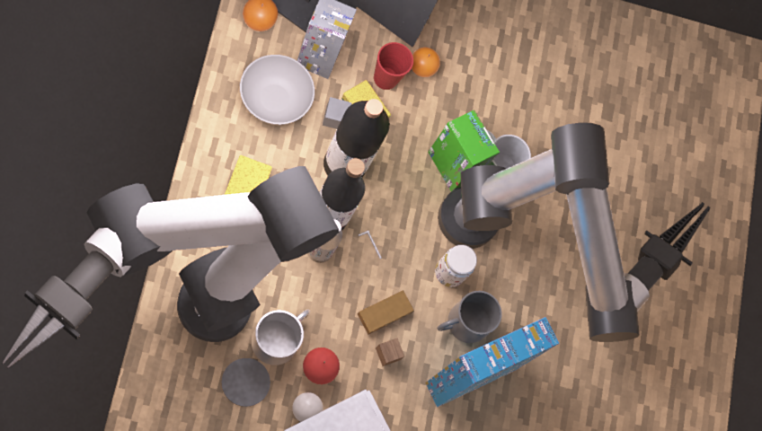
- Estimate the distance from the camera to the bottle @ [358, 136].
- about 232 centimeters
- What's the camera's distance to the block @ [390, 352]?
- about 243 centimeters
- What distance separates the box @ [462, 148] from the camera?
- about 245 centimeters
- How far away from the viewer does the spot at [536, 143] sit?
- about 267 centimeters
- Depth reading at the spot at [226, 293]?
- about 222 centimeters
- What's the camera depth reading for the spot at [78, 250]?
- about 322 centimeters
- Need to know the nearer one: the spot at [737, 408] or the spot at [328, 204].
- the spot at [328, 204]
